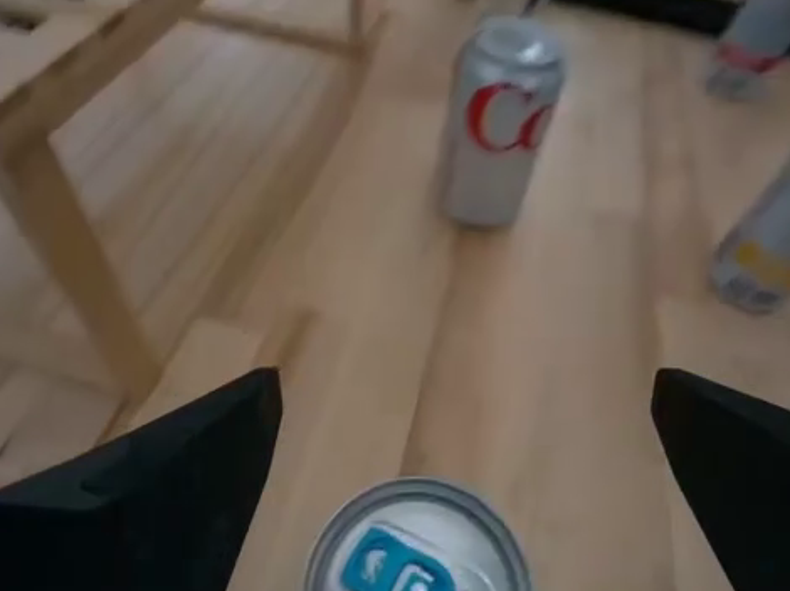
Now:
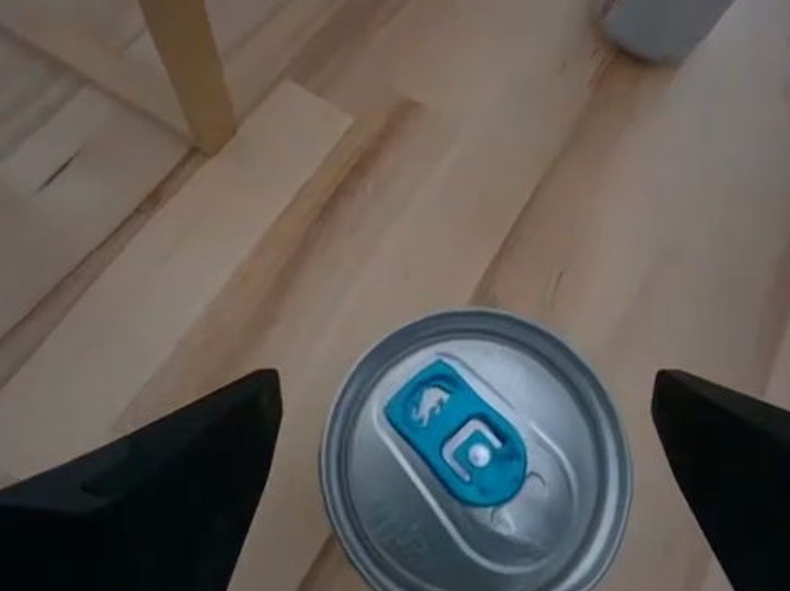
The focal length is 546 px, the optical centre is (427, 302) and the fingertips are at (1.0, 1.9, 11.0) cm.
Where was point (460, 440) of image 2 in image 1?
[402, 584]
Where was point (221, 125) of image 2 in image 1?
[145, 375]
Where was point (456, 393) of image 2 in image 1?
[391, 549]
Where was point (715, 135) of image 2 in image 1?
[557, 270]
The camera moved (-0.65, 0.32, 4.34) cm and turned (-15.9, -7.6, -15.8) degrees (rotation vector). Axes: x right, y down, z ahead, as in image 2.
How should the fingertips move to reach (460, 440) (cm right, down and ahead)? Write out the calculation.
Same point in image 1: (402, 584)
Lens distortion: small
Corrected for the turn = (402, 584) rotated by (15.9, 7.6, 15.8) degrees = (424, 407)
Disparity in x = 424 − 460 = -36 px
Pixels from centre = 424 − 427 = -3 px
Depth = (focal length × move right − pixels from centre × move ahead) ÷ disparity = (546 × (-0.65) − (-3) × 4.34) ÷ (-36) = (-354.9 − (-13.02)) ÷ (-36) = -341.88 ÷ (-36) = 9.5 cm
Right of the camera = (x − centre x) × depth ÷ focal length = (460 − 427) × 9.5 ÷ 546 = 0.6 cm
Down from the camera = (y − centre y) × depth ÷ focal length = (440 − 302) × 9.5 ÷ 546 = 2.4 cm
From the fingertips = (right, down, depth) − fingertips = (0.6, 2.4, 9.5) − (1.0, 1.9, 11.0) = (-0.4, 0.5, -1.5) cm
Between the fingers? yes
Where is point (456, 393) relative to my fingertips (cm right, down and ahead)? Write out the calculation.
Same point in image 1: (391, 549)
Lens distortion: small
Corrected for the turn = (391, 549) rotated by (15.9, 7.6, 15.8) degrees = (422, 376)
Disparity in x = 422 − 456 = -34 px
Pixels from centre = 422 − 427 = -5 px
Depth = (focal length × move right − pixels from centre × move ahead) ÷ disparity = (546 × (-0.65) − (-5) × 4.34) ÷ (-34) = (-354.9 − (-21.7)) ÷ (-34) = -333.2 ÷ (-34) = 9.8 cm
Right of the camera = (x − centre x) × depth ÷ focal length = (456 − 427) × 9.8 ÷ 546 = 0.5 cm
Down from the camera = (y − centre y) × depth ÷ focal length = (393 − 302) × 9.8 ÷ 546 = 1.6 cm
From the fingertips = (right, down, depth) − fingertips = (0.5, 1.6, 9.8) − (1.0, 1.9, 11.0) = (-0.5, -0.3, -1.2) cm
Between the fingers? yes
